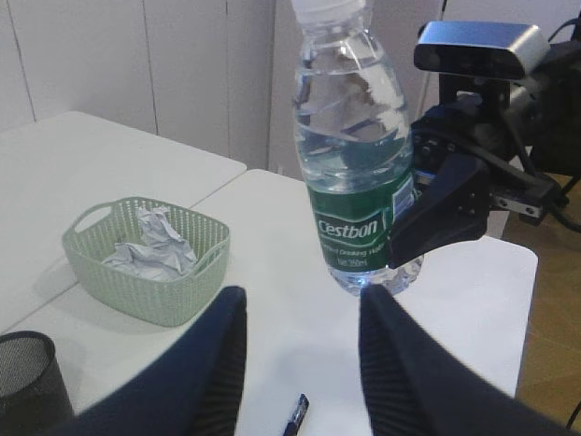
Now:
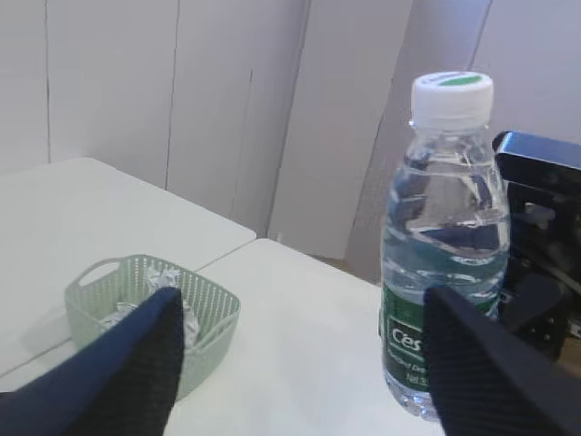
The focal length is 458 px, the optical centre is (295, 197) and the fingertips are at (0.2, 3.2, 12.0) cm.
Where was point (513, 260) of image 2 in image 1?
[434, 146]
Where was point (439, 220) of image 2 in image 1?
[338, 118]
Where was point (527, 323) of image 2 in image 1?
[445, 199]
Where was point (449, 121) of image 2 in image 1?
[326, 12]
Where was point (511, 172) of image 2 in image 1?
[429, 62]
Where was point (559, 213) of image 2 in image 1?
[485, 96]
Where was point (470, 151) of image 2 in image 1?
[353, 42]
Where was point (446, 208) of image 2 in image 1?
[342, 107]
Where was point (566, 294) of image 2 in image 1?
[482, 169]
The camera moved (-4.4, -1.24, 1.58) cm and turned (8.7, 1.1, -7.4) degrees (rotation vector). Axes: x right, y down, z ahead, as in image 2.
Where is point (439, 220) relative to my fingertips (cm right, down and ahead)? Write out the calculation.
In image 1: (338, 118)
Lens distortion: small
With the camera's turn undone = (338, 118) rotated by (-8.7, -1.1, 7.4) degrees = (334, 194)
Shift in x = 334 − 439 = -105 px
Pixels from centre = 334 − 295 = 39 px
Depth = (focal length × move right − pixels from centre × move ahead) ÷ shift = (458 × (-4.4) − 39 × 1.58) ÷ (-105) = (-2015.2 − 61.62) ÷ (-105) = -2076.82 ÷ (-105) = 19.8 cm
Right of the camera = (x − centre x) × depth ÷ focal length = (439 − 295) × 19.8 ÷ 458 = 6.2 cm
Down from the camera = (y − centre y) × depth ÷ focal length = (220 − 197) × 19.8 ÷ 458 = 1.0 cm
From the fingertips = (right, down, depth) − fingertips = (6.2, 1.0, 19.8) − (0.2, 3.2, 12.0) = (6.0, -2.2, 7.8) cm
Between the fingers? no
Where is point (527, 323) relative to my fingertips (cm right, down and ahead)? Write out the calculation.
In image 1: (445, 199)
Lens distortion: small
With the camera's turn undone = (445, 199) rotated by (-8.7, -1.1, 7.4) degrees = (432, 288)
Shift in x = 432 − 527 = -95 px
Pixels from centre = 432 − 295 = 137 px
Depth = (focal length × move right − pixels from centre × move ahead) ÷ shift = (458 × (-4.4) − 137 × 1.58) ÷ (-95) = (-2015.2 − 216.46) ÷ (-95) = -2231.66 ÷ (-95) = 23.5 cm
Right of the camera ≈ 11.8 cm
Down from the camera ≈ 6.4 cm
From the fingertips = (right, down, depth) − fingertips = (11.8, 6.4, 23.5) − (0.2, 3.2, 12.0) = (11.6, 3.2, 11.5) cm
Between the fingers? no
